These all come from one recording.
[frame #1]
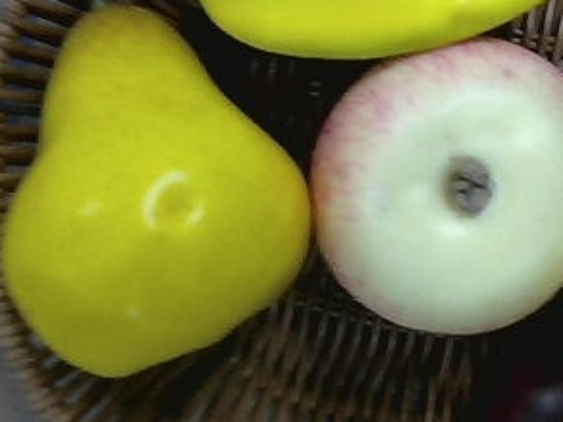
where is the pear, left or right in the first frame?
left

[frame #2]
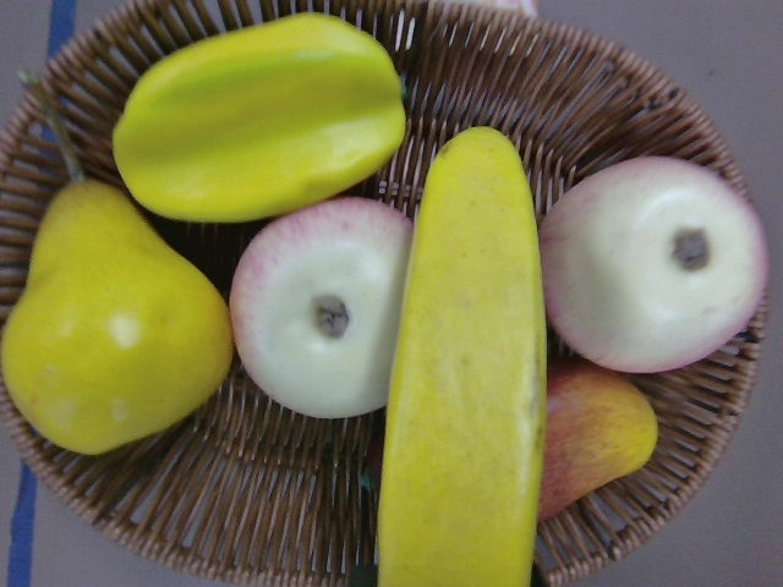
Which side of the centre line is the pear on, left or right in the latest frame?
left

